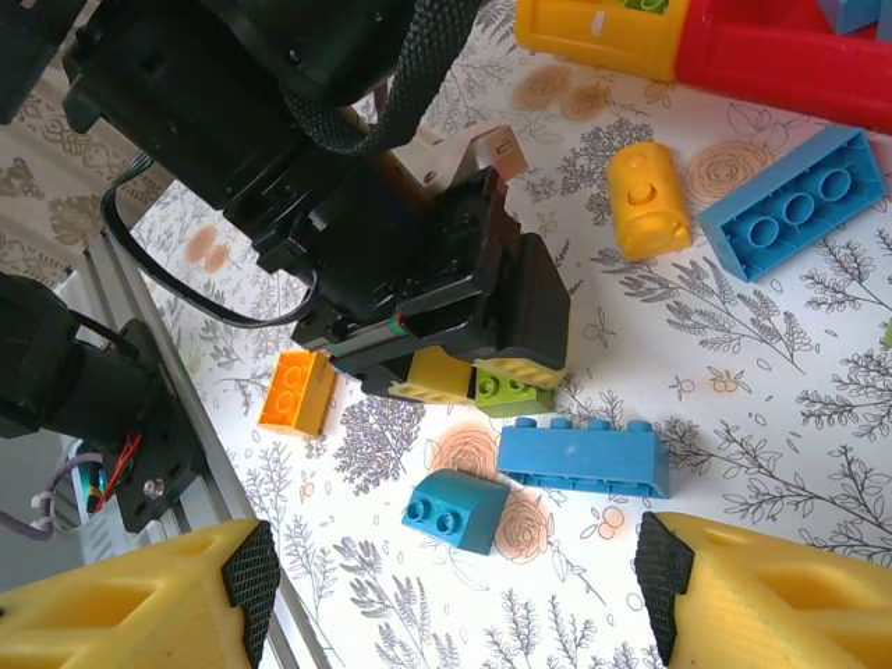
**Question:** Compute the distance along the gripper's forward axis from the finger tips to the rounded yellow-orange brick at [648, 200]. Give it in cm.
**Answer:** Estimated 18.1 cm.

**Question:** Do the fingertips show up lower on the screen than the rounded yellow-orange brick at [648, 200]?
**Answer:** Yes.

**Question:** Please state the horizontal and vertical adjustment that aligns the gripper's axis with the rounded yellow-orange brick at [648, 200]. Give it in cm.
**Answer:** Shift 9.1 cm right and 2.2 cm up.

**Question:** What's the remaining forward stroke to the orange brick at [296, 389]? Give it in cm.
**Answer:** The orange brick at [296, 389]: 21.1 cm.

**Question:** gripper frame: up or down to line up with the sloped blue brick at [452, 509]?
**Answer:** In the end effector's frame, pointing straight at the sloped blue brick at [452, 509] requires the gripper to move down.

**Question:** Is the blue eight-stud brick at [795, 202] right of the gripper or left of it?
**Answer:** I'm going with right.

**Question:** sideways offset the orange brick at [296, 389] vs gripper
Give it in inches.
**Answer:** Roughly 3.6 in left.

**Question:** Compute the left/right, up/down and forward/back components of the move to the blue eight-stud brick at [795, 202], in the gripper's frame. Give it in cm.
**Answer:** Shift 14.4 cm right, 2.6 cm up and 15.6 cm forward.

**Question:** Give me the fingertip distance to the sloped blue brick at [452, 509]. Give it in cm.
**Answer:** Around 14.3 cm, I'd say.

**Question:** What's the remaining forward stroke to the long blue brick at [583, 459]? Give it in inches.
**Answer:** About 3.9 in.

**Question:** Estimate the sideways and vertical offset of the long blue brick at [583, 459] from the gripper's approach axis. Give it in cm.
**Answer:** The sideways and vertical offset from the gripper's axis to the long blue brick at [583, 459] is 5.1 cm right and 6.1 cm down.

